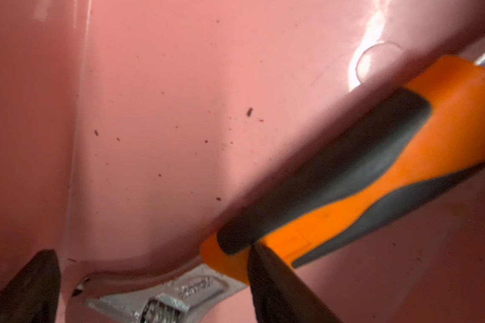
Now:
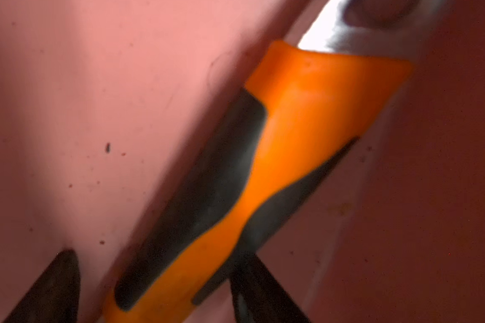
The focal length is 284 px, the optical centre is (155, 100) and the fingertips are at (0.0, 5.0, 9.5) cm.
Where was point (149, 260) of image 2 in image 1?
[266, 216]
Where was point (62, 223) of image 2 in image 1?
[189, 173]
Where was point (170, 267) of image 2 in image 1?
[286, 226]
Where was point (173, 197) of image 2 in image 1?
[302, 167]
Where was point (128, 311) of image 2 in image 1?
[231, 255]
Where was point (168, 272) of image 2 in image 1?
[283, 230]
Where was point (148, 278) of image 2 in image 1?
[260, 231]
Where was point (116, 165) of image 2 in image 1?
[252, 129]
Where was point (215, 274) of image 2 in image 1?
[326, 243]
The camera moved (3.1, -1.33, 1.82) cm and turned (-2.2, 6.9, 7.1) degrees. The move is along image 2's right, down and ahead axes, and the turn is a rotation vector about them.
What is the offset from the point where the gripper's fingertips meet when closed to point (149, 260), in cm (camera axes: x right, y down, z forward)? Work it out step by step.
Match in image 1: (266, 216)
Lens distortion: small
Corrected for the turn = (266, 216) rotated by (2.2, -6.9, -7.1) degrees = (239, 187)
Parallax in x = 239 − 149 = 90 px
Pixels from centre = 239 − 155 = 84 px
Depth = (focal length × move right − pixels from centre × move ahead) ÷ parallax = (284 × 3.1 − 84 × 1.82) ÷ 90 = (880.4 − 152.88) ÷ 90 = 727.52 ÷ 90 = 8.1 cm
Right of the camera ≈ -0.2 cm
Down from the camera ≈ 4.3 cm
From the fingertips = (right, down, depth) − fingertips = (-0.2, 4.3, 8.1) − (0.0, 5.0, 9.5) = (-0.2, -0.7, -1.4) cm
Would the fingertips close on that exact spot? maybe
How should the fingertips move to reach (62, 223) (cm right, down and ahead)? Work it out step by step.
Match in image 1: (189, 173)
Lens distortion: small
Corrected for the turn = (189, 173) rotated by (2.2, -6.9, -7.1) degrees = (162, 158)
Parallax in x = 162 − 62 = 100 px
Pixels from centre = 162 − 155 = 7 px
Depth = (focal length × move right − pixels from centre × move ahead) ÷ parallax = (284 × 3.1 − 7 × 1.82) ÷ 100 = (880.4 − 12.74) ÷ 100 = 867.66 ÷ 100 = 8.7 cm
Right of the camera ≈ -2.8 cm
Down from the camera ≈ 3.5 cm
From the fingertips = (right, down, depth) − fingertips = (-2.8, 3.5, 8.7) − (0.0, 5.0, 9.5) = (-2.8, -1.5, -0.8) cm
Would the fingertips close on that exact spot? maybe
